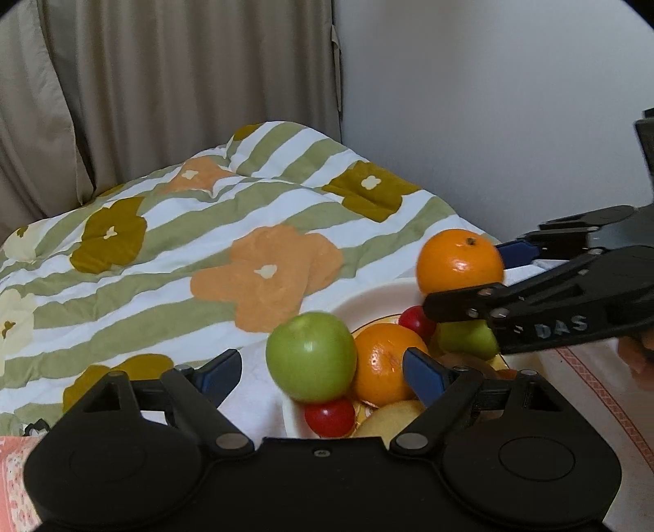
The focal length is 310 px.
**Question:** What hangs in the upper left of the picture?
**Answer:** A grey-beige curtain hangs there.

**Question:** Farther one, the wall at pixel (491, 102) or the green fruit at pixel (468, 340)?
**Answer:** The wall.

**Question:** Is the green apple at pixel (312, 356) nearer the camera than the spot at pixel (450, 111), or is it the reverse?
**Answer:** The green apple at pixel (312, 356).

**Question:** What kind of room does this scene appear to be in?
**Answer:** A bedroom

**Question:** Estimate how far from the lens the white plate at pixel (370, 297) is. (Unit: cm)
**Answer:** 24.7 cm.

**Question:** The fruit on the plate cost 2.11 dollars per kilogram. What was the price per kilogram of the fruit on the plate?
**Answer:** It cost 2.11 dollars per kilogram.

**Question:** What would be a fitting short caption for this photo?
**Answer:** Robot grippers reaching for fruit

**Question:** Give me the depth of the spot at pixel (71, 391). (Unit: cm)
**Answer:** 38.6 cm.

